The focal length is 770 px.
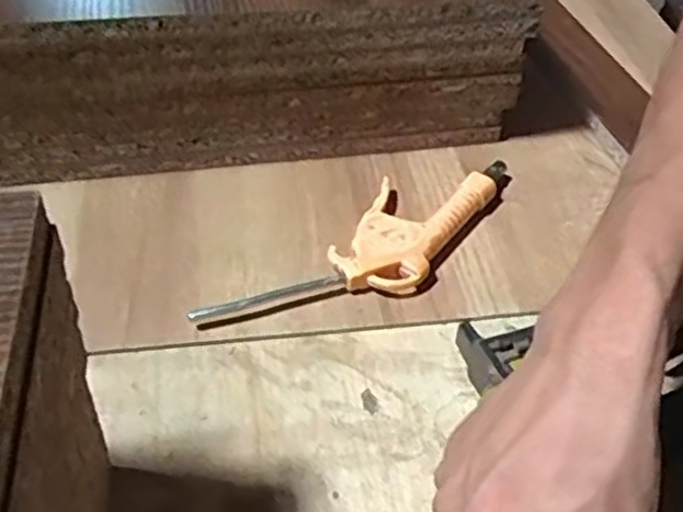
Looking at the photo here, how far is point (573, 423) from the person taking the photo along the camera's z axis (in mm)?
275

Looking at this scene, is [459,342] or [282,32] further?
[282,32]

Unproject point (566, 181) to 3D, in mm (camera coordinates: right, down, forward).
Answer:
(167, -55, 570)

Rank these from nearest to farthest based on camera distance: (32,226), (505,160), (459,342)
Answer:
(32,226) < (459,342) < (505,160)

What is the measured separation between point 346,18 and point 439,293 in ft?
0.605

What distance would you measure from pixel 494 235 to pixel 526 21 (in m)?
0.147

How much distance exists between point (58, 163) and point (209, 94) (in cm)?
11.3

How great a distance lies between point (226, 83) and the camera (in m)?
0.514

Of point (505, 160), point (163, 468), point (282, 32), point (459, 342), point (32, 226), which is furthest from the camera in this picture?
point (505, 160)

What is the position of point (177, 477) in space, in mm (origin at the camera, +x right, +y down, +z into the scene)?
(-83, 111, 393)

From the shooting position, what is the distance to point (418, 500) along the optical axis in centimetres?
38.7

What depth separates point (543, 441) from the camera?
0.907 ft

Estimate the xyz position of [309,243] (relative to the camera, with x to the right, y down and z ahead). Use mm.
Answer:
(-21, -8, 511)

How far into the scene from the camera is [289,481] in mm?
393

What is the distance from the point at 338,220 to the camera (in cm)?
52.5

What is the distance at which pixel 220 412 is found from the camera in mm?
420

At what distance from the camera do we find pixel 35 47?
45.8 centimetres

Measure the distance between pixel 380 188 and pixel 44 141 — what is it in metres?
0.226

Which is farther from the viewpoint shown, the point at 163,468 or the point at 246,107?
the point at 246,107

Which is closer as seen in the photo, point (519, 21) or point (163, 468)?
point (163, 468)

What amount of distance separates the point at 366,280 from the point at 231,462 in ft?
0.446

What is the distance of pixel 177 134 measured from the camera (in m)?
0.538

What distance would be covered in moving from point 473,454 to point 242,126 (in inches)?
12.62
